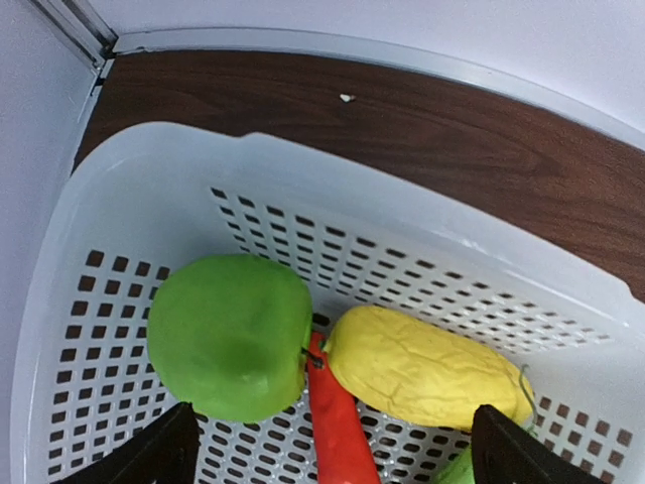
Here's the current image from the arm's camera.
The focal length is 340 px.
> the depth at the spot at (x=290, y=171), in centimeters? Just the number.
9.5
> How do the spot at (x=610, y=326) and the spot at (x=594, y=91) compare, which is closer to the camera?
spot at (x=610, y=326)
> please estimate depth for the spot at (x=553, y=263)
[centimeters] Just the number.
9.0
